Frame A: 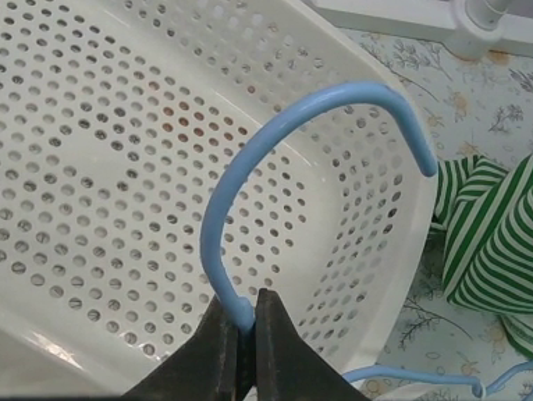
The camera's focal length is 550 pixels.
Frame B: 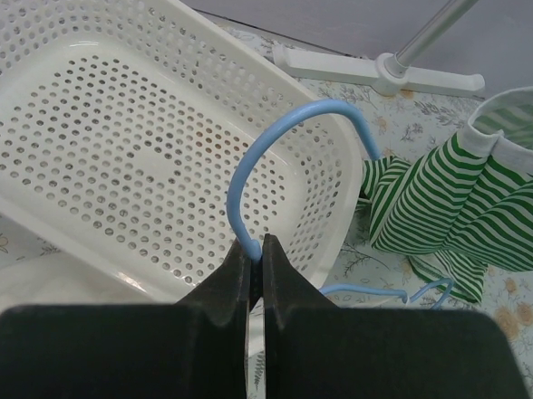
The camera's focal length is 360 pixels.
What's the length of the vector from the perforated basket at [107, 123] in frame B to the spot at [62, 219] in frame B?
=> 10.7 centimetres
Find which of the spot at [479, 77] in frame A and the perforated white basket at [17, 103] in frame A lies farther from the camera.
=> The spot at [479, 77] in frame A
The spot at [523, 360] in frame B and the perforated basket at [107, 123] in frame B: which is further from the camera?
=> The spot at [523, 360] in frame B
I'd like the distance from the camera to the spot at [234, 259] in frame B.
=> 11.2 centimetres
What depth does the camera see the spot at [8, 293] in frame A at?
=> 28.2 centimetres
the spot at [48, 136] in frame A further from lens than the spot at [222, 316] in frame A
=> Yes
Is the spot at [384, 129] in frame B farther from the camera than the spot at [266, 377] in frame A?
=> Yes
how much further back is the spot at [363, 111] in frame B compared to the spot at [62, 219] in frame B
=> 18.8 centimetres
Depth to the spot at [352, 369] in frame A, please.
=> 25.1 centimetres
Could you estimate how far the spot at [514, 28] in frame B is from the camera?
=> 51.5 centimetres
